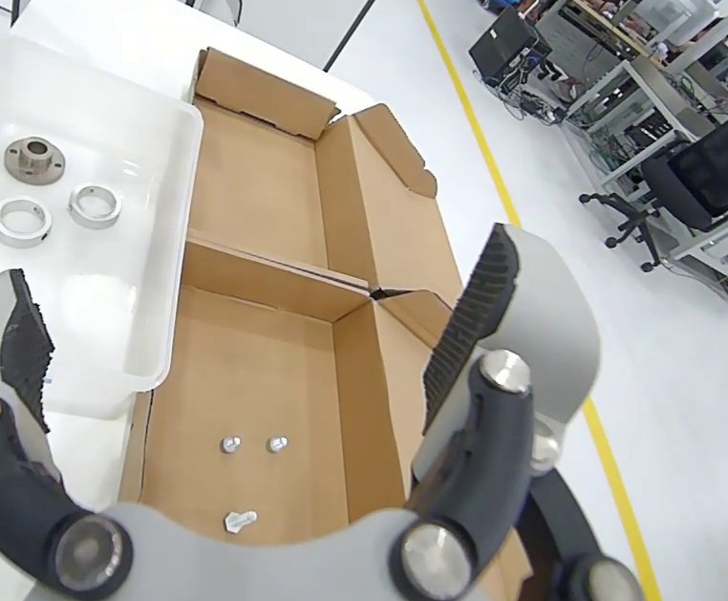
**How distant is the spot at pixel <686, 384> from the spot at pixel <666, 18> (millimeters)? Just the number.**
3114

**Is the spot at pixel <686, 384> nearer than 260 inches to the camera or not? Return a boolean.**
True

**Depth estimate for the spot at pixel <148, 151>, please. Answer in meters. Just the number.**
0.452

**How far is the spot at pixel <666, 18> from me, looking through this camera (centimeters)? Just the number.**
394.1

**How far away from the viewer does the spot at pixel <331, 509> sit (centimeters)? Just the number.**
42.6

